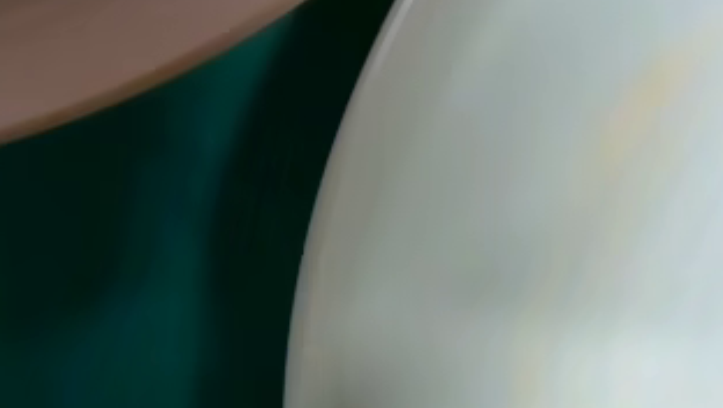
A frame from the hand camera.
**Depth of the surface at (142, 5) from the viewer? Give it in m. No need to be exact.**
0.08 m

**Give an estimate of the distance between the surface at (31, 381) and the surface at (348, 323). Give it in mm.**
42 mm

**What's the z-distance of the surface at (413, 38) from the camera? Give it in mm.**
89 mm

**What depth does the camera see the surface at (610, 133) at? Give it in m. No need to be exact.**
0.10 m

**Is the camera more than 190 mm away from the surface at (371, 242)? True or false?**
false

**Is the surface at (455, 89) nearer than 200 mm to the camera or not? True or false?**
true

